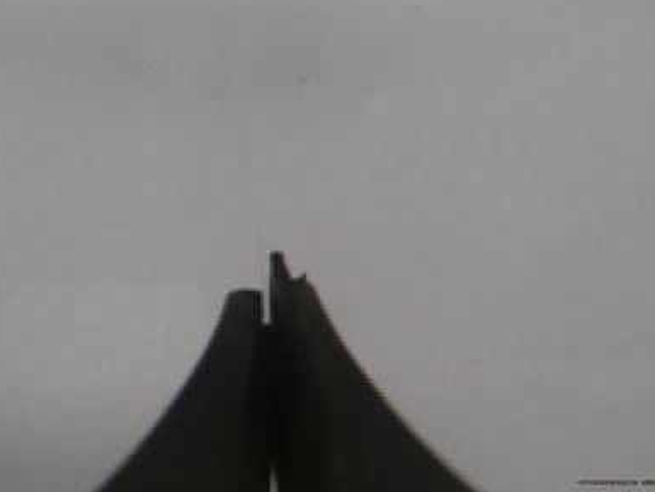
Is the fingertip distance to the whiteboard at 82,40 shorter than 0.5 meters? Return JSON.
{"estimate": true}
